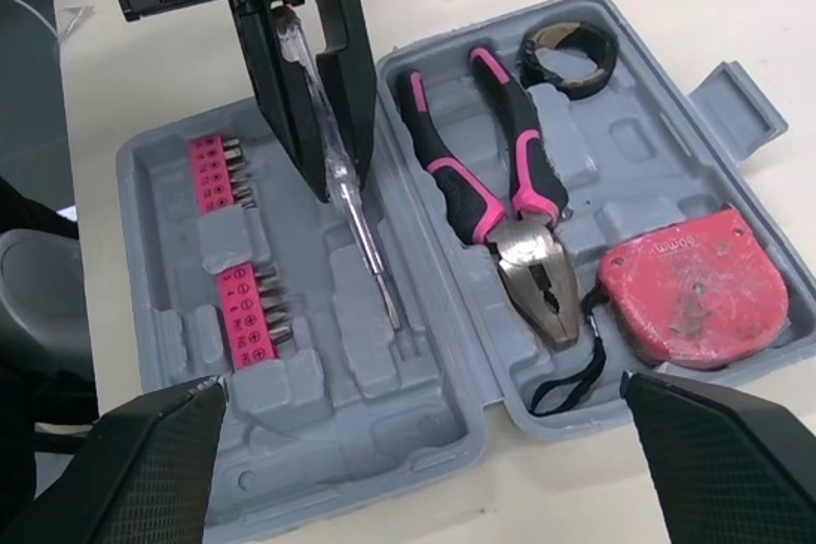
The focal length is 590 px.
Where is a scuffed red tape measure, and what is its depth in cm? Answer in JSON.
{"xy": [694, 283], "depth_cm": 21.2}
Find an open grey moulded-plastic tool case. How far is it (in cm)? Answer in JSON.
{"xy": [375, 409], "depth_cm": 21.9}
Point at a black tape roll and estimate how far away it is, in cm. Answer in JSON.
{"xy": [568, 52], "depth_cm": 28.2}
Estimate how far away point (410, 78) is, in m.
0.275
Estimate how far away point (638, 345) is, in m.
0.213
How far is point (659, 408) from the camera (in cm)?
8.9
